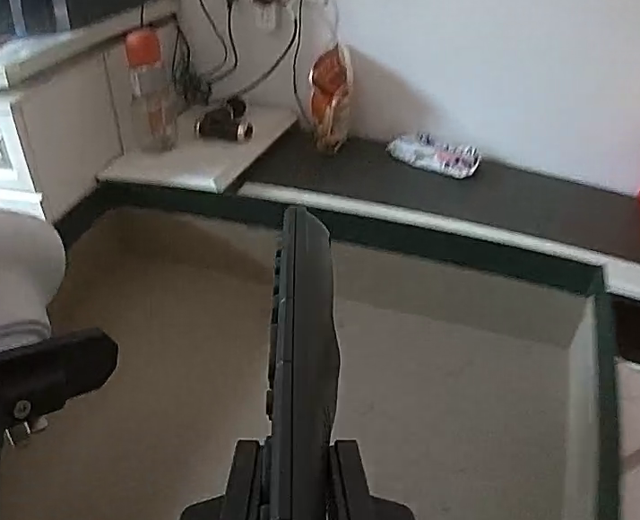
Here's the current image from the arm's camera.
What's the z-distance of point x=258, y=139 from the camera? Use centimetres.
around 113.7 cm
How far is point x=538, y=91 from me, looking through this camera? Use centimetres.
around 103.9 cm
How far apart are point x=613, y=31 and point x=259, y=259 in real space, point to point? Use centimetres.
around 97.7 cm
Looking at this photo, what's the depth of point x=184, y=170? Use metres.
around 1.043 m
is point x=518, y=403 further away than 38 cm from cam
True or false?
false
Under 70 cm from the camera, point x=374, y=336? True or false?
true
